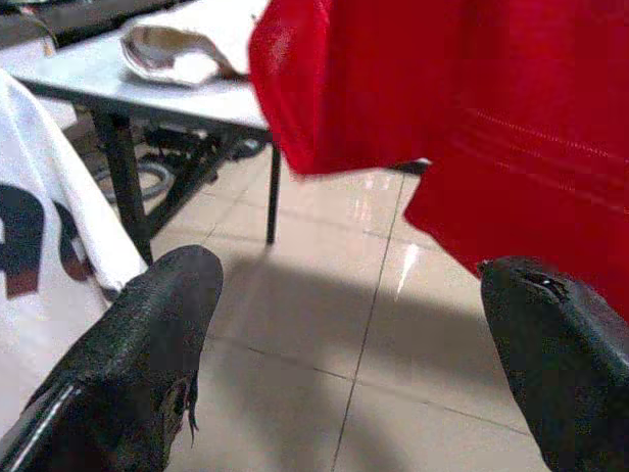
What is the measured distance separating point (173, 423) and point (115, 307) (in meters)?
0.022

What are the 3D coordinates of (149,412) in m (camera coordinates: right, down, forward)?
(-0.025, 0.027, 0.064)

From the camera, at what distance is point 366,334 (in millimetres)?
1003

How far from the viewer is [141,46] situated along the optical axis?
0.401 metres

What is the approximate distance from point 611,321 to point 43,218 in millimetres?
352

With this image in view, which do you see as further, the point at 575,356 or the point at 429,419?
the point at 429,419

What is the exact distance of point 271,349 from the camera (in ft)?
3.146

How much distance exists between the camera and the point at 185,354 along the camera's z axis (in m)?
0.076

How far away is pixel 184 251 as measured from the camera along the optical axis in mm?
87

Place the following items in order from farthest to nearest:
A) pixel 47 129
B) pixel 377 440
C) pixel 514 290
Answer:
pixel 377 440 → pixel 47 129 → pixel 514 290

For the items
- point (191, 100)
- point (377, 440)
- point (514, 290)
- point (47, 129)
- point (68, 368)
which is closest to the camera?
point (68, 368)

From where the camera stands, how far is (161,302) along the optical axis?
0.228 ft

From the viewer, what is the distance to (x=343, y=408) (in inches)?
34.35

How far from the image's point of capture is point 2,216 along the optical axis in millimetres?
297

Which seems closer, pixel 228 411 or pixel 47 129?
pixel 47 129

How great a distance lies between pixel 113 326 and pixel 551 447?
0.076 metres

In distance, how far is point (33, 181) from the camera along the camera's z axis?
0.293m

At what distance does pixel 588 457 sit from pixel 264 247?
1176 mm

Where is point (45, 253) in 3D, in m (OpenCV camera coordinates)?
(-0.212, 0.014, 0.327)

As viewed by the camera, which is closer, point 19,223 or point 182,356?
point 182,356

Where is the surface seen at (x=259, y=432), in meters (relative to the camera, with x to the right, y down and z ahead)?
(-0.108, 0.389, 0.819)

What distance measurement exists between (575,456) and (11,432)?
81 millimetres

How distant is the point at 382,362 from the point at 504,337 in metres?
0.914
